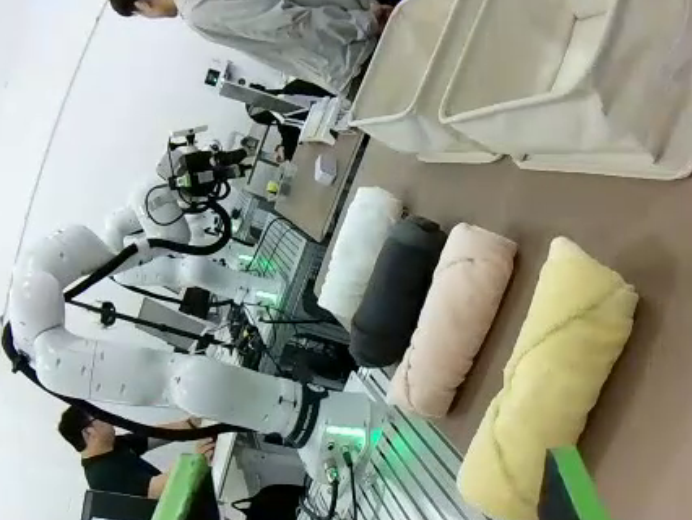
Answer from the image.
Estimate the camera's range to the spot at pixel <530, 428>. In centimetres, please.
Roughly 42 centimetres from the viewpoint.

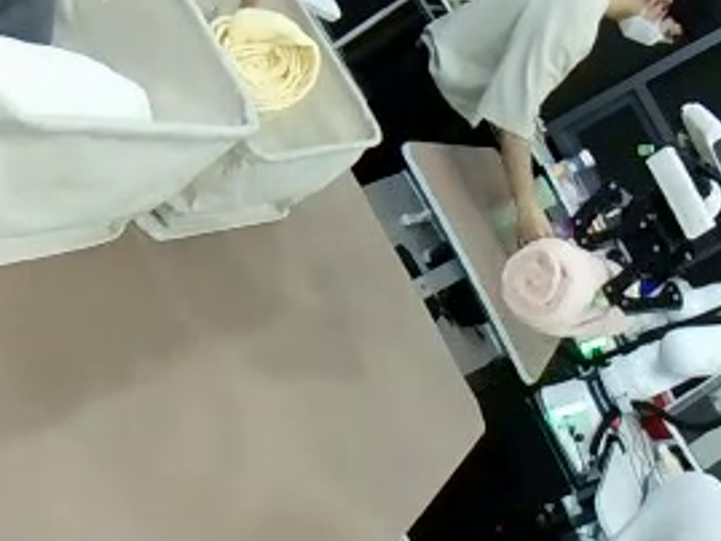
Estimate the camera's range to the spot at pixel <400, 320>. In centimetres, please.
Roughly 112 centimetres from the viewpoint.

